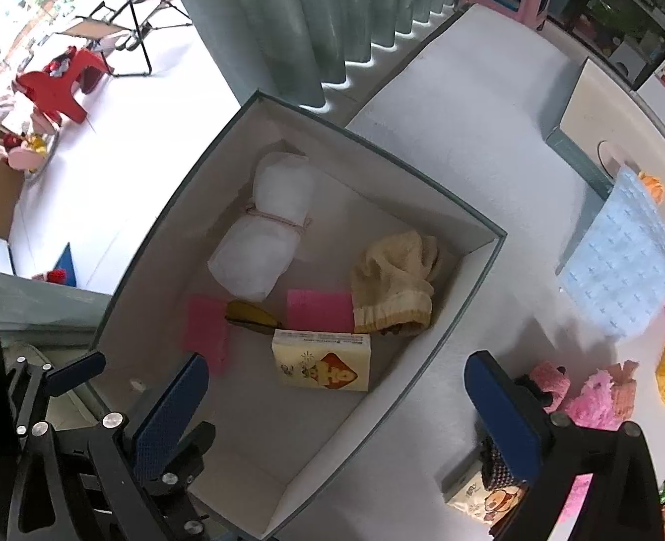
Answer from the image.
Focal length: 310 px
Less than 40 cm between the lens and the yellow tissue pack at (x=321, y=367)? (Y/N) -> Y
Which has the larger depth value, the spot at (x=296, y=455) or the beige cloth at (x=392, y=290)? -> Checking the spot at (x=296, y=455) against the beige cloth at (x=392, y=290), the farther from the camera turns out to be the spot at (x=296, y=455).
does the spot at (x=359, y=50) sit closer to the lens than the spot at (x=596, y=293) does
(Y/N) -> N
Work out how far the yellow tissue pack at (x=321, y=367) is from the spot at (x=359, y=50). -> A string stretched from the yellow tissue pack at (x=321, y=367) to the spot at (x=359, y=50) would measure 100.0 cm.
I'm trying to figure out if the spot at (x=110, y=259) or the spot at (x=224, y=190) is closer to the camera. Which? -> Of the spot at (x=224, y=190) and the spot at (x=110, y=259), the one nearer the lens is the spot at (x=224, y=190).
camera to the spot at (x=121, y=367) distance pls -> The camera is separated from the spot at (x=121, y=367) by 22.9 cm.
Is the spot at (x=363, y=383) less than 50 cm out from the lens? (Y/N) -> Y
